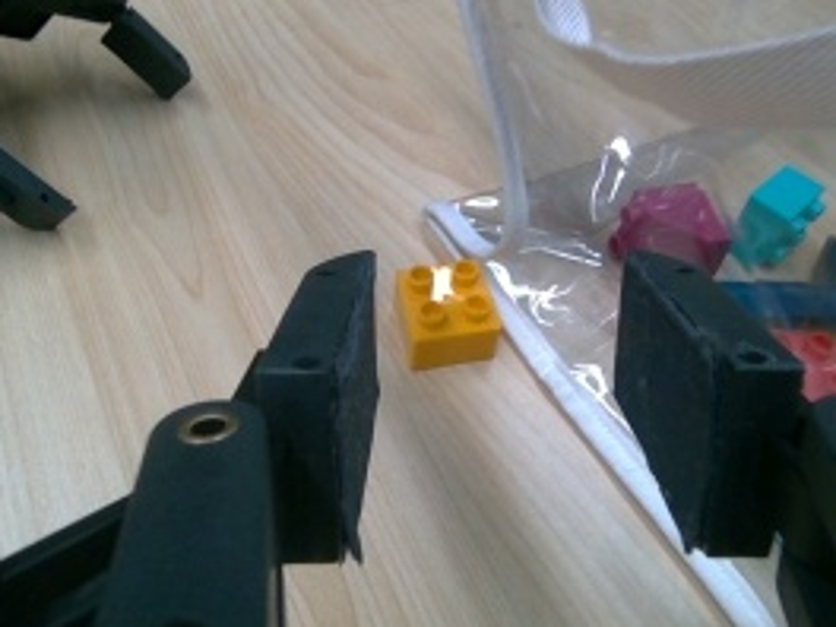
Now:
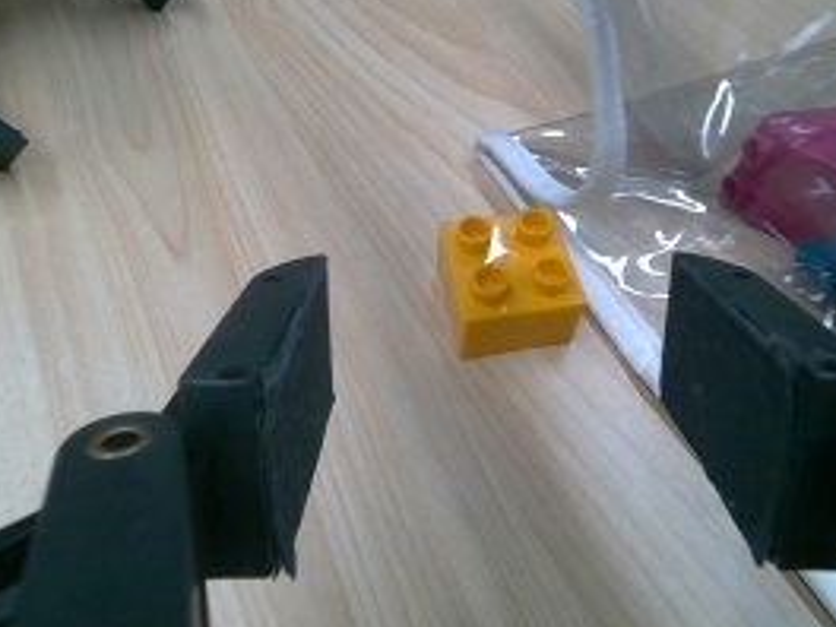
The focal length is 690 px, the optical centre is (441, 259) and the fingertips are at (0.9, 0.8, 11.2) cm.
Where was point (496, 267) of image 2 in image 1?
[437, 303]
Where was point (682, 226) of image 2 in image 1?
[578, 274]
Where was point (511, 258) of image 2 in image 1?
[448, 296]
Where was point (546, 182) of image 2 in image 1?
[475, 239]
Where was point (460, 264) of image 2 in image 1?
[411, 300]
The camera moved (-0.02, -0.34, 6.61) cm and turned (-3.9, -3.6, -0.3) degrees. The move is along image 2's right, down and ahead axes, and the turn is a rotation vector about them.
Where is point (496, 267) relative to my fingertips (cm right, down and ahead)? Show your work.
In image 1: (437, 303)
Lens distortion: small
Corrected for the turn = (437, 303) rotated by (3.9, 3.6, 0.3) degrees = (480, 256)
Parallax in x = 480 - 496 = -16 px
Pixels from centre = 480 - 441 = 39 px
Depth = (focal length * move right - pixels from centre * move ahead) / parallax = (690 * (-0.02) - 39 * 6.61) / (-16) = (-13.8 - 257.79) / (-16) = -271.59 / (-16) = 17.0 cm
Right of the camera = (x - centre x) * depth / focal length = (496 - 441) * 17.0 / 690 = 1.4 cm
Down from the camera = (y - centre y) * depth / focal length = (267 - 259) * 17.0 / 690 = 0.2 cm
From the fingertips = (right, down, depth) - fingertips = (1.4, 0.2, 17.0) - (0.9, 0.8, 11.2) = (0.5, -0.6, 5.8) cm
If I closed now, would that point be between the fingertips? no
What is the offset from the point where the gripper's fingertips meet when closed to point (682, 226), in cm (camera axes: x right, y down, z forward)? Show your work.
In image 1: (578, 274)
Lens distortion: small
Corrected for the turn = (578, 274) rotated by (3.9, 3.6, 0.3) degrees = (624, 228)
Parallax in x = 624 - 682 = -58 px
Pixels from centre = 624 - 441 = 183 px
Depth = (focal length * move right - pixels from centre * move ahead) / parallax = (690 * (-0.02) - 183 * 6.61) / (-58) = (-13.8 - 1209.63) / (-58) = -1223.43 / (-58) = 21.1 cm
Right of the camera = (x - centre x) * depth / focal length = (682 - 441) * 21.1 / 690 = 7.4 cm
Down from the camera = (y - centre y) * depth / focal length = (226 - 259) * 21.1 / 690 = -1.0 cm
From the fingertips = (right, down, depth) - fingertips = (7.4, -1.0, 21.1) - (0.9, 0.8, 11.2) = (6.5, -1.8, 9.9) cm
If I closed now, would that point be between the fingertips? no
